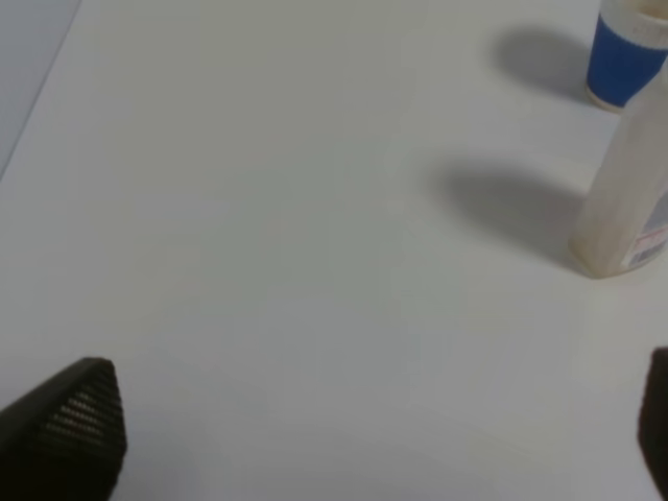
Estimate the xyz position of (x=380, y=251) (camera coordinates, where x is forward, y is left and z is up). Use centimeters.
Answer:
(41.3, -3.1, -0.3)

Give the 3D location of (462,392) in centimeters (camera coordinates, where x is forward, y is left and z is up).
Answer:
(35.5, -7.2, -8.1)

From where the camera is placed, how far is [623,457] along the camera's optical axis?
0.331m

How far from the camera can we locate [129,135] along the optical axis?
48.8 cm

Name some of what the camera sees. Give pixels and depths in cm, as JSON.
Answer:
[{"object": "bottle", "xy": [627, 197], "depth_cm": 34.1}]

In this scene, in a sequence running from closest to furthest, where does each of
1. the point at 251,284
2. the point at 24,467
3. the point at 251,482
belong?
the point at 24,467 → the point at 251,482 → the point at 251,284

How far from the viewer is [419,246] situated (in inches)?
16.27

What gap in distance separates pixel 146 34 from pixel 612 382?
45.9 cm

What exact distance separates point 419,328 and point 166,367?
0.496 feet

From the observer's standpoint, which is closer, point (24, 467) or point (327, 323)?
point (24, 467)

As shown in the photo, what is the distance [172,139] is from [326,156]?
0.119 m

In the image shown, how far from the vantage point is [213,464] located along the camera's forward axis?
341 millimetres

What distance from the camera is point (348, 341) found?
37.8 cm

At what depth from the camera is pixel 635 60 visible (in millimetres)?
423

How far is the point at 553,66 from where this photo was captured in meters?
0.505

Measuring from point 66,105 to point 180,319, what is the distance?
23.1 centimetres

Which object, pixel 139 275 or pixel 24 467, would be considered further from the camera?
pixel 139 275

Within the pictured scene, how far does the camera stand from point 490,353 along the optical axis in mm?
368
